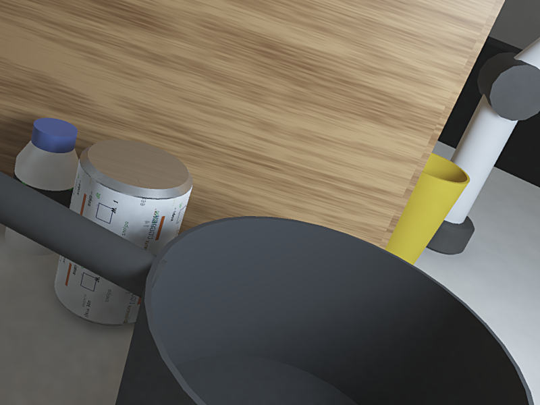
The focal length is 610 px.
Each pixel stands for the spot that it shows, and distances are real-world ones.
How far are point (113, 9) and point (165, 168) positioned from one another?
122 mm

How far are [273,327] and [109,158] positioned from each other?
6.25 inches

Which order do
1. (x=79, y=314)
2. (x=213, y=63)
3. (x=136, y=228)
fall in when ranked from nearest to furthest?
1. (x=136, y=228)
2. (x=79, y=314)
3. (x=213, y=63)

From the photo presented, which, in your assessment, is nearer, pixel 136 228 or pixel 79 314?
pixel 136 228

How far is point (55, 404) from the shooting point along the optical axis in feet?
1.148

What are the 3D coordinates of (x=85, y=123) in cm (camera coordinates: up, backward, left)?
(6.1, -46.7, 14.1)

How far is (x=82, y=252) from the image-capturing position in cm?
29.4

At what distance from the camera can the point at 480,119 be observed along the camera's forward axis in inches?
25.29

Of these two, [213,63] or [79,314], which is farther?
[213,63]

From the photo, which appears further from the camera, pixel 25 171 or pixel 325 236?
pixel 25 171

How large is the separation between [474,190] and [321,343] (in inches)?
12.92

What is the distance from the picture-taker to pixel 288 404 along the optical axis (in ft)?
1.323

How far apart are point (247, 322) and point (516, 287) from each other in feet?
1.273

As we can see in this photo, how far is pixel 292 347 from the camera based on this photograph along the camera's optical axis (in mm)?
431

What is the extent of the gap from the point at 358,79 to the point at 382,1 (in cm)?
5.8

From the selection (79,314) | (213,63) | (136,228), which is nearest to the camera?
(136,228)

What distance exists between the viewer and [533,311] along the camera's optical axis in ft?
2.099

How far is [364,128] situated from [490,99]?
0.214 metres

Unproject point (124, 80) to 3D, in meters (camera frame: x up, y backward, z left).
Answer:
(0.090, -0.452, 0.108)

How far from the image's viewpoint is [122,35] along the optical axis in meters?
0.437

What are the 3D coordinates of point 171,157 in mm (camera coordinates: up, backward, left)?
(31, -422, 68)

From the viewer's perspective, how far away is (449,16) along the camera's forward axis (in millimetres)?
430

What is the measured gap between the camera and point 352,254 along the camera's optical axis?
15.61 inches
